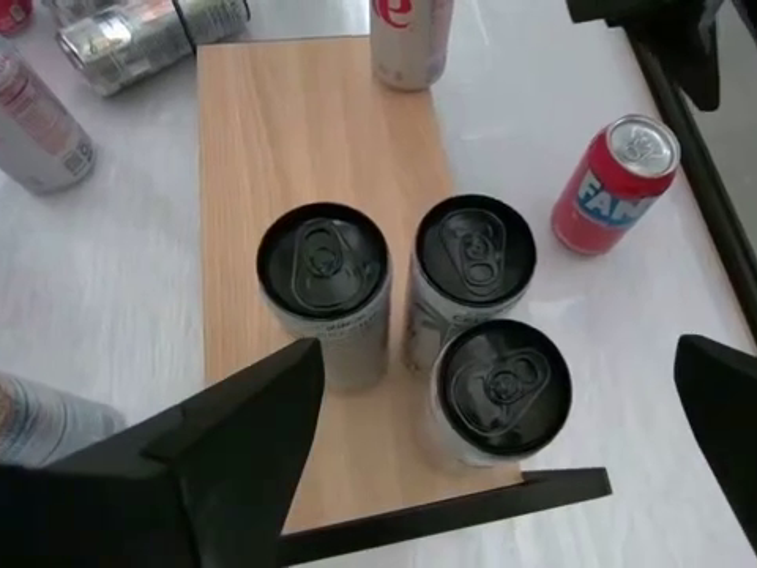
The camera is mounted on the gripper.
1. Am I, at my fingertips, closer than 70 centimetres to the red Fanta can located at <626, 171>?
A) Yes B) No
A
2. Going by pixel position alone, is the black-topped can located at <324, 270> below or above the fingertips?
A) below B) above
B
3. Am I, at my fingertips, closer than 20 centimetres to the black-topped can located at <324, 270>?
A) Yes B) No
A
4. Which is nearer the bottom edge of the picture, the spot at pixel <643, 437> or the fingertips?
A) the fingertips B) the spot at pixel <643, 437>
B
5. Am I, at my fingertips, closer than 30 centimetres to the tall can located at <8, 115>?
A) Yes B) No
B
